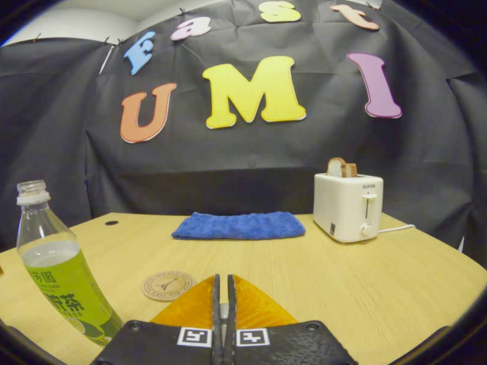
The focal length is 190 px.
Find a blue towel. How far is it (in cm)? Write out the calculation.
Pixel: (239, 225)
Opposite edges: (178, 226), (303, 225)
Span in the image = sqrt((303 - 178)**2 + (226 - 225)**2) = 125 px
Actual span ~ 34.5 cm
Depth = focal length * actual span / span in the image = 190 * 34.5 / 125 = 52.4 cm
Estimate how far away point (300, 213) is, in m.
0.61
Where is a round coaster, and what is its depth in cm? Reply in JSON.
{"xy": [168, 285], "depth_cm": 26.0}
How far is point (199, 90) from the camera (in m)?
0.65
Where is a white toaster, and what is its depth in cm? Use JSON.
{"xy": [346, 207], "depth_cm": 34.9}
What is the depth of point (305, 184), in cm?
57.9
